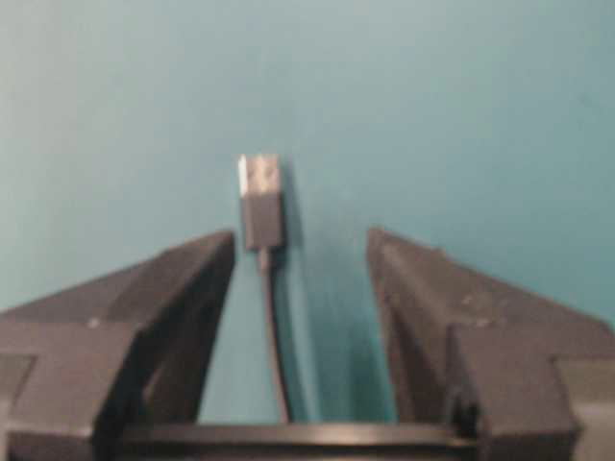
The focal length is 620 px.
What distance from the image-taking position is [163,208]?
7.47 inches

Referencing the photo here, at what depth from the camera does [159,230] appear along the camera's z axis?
18.8 centimetres

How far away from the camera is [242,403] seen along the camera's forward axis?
176 mm

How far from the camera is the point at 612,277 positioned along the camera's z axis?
0.17m
